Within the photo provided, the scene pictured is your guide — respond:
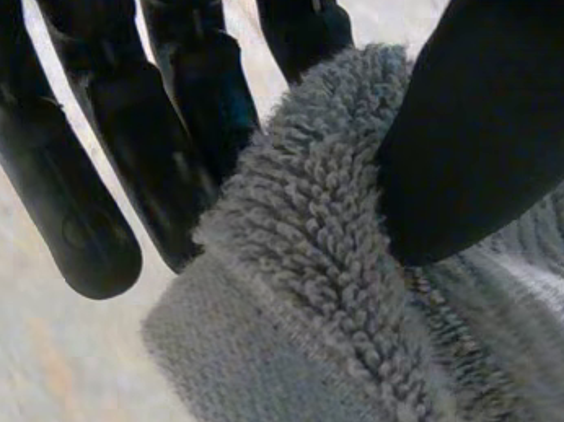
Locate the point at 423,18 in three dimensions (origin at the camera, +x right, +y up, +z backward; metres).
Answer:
(0.151, 0.204, -0.711)

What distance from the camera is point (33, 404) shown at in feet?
1.795

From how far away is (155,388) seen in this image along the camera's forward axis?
21.65 inches

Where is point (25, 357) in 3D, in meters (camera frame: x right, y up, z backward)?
(-0.233, -0.133, -0.566)

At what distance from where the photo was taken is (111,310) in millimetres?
583

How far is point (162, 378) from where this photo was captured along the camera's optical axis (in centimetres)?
55.3

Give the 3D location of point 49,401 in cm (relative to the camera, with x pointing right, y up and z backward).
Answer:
(-20.6, -16.9, -54.8)

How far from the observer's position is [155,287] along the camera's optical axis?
59.3 cm

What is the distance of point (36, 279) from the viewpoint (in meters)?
0.599

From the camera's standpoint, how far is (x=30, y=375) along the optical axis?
1.834 ft

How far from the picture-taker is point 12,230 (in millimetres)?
622

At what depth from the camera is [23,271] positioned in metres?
0.603
